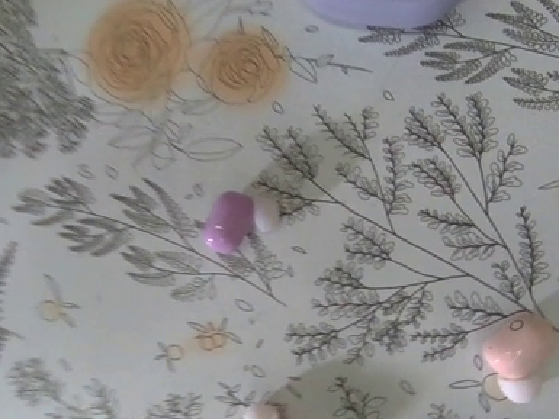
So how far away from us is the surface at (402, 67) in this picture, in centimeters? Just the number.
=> 20.3
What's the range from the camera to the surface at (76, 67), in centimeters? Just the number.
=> 21.7
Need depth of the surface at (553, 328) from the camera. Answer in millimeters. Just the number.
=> 187
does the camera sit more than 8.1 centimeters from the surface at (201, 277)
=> Yes.
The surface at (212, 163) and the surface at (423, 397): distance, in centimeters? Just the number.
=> 10.8
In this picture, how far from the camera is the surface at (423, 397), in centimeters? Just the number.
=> 18.9
